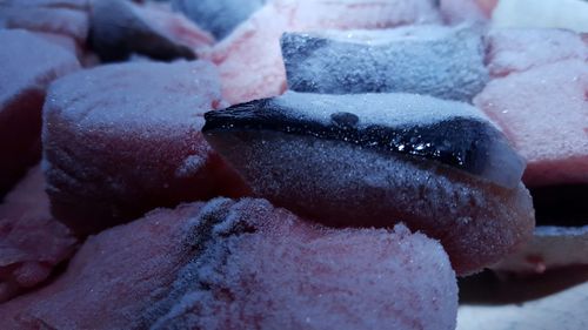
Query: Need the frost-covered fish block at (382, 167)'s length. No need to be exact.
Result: 9 centimetres.
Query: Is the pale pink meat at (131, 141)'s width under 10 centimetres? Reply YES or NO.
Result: YES.
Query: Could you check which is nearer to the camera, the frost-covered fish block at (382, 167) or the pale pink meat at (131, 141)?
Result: The frost-covered fish block.
